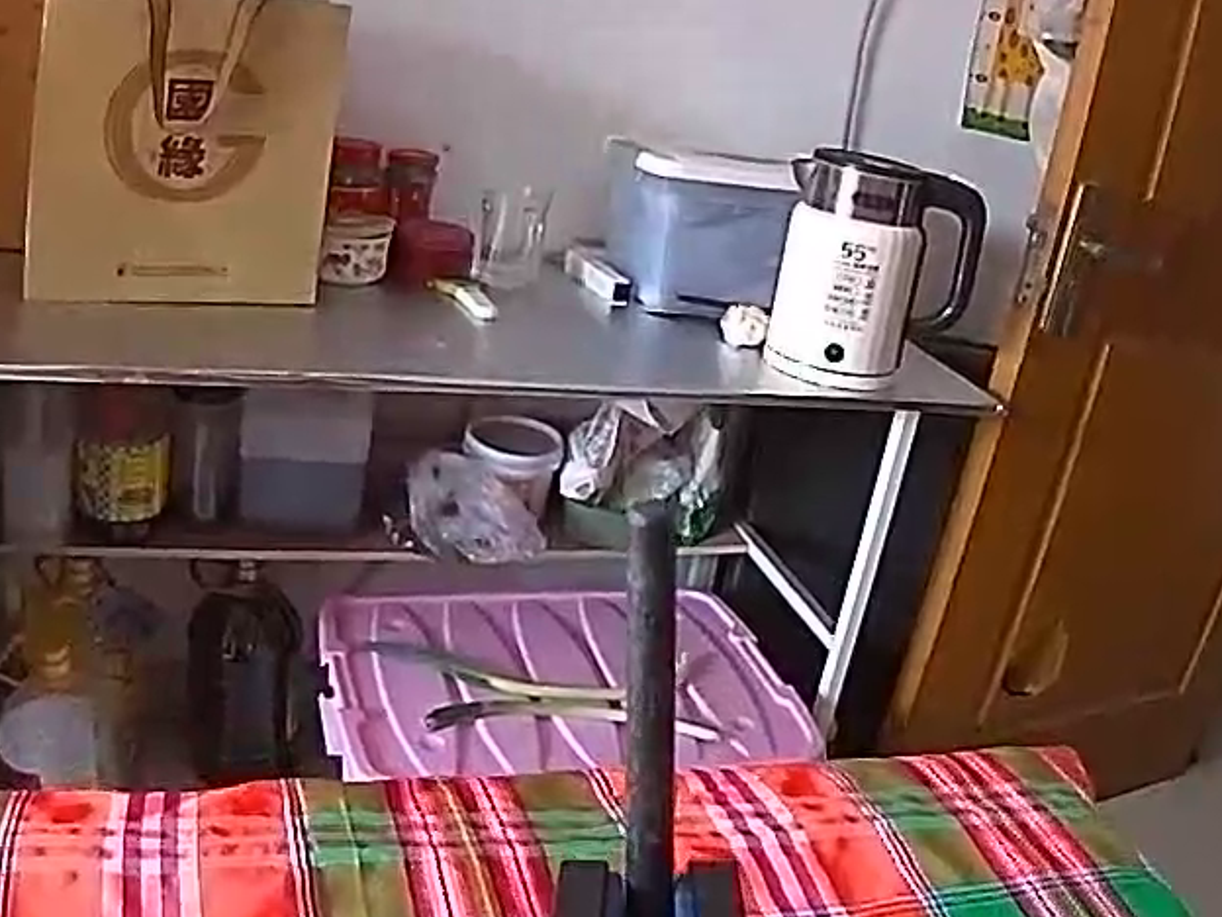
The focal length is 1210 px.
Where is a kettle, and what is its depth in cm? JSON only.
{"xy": [848, 269], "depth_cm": 118.5}
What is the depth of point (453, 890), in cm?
51.6
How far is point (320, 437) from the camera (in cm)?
138.5
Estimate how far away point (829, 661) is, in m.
1.439
